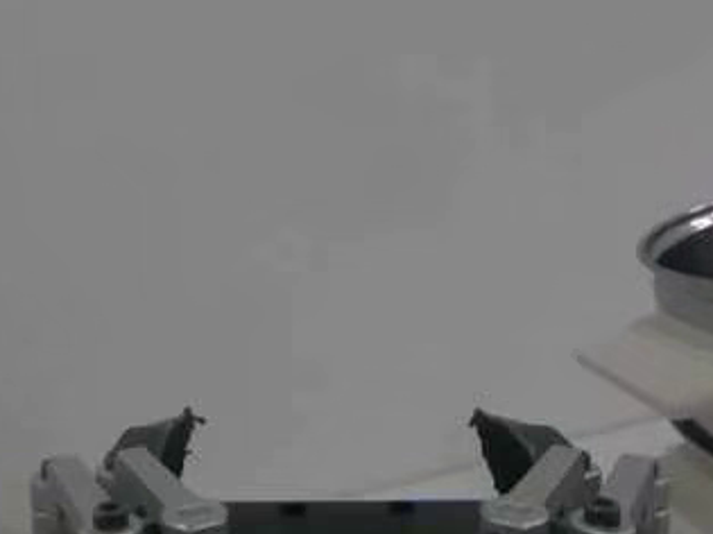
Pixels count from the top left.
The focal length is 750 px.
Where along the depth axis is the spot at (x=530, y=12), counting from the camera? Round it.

I'd say 64cm.

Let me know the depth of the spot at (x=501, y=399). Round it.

It's 69cm away.

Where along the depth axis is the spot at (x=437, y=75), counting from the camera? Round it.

About 64cm from the camera.

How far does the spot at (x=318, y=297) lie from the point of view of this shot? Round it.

I'd estimate 66cm.

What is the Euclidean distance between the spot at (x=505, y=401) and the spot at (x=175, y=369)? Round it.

Just about 30cm.

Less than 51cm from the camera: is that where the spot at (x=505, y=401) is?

no

